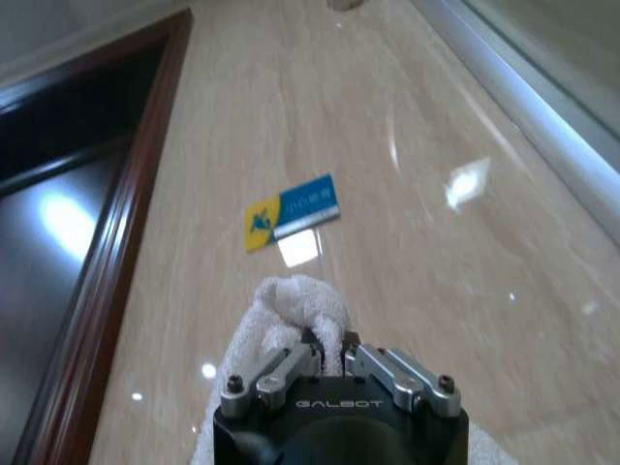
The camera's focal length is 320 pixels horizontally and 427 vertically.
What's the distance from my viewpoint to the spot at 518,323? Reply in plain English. Close to 9.4 inches.
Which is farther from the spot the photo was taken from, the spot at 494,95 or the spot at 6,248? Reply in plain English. I'd go with the spot at 6,248.
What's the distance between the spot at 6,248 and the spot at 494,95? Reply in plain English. Best guess: 37.6 inches.
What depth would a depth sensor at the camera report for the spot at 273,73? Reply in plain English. Somewhere near 22.1 inches.
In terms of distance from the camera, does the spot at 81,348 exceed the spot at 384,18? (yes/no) no
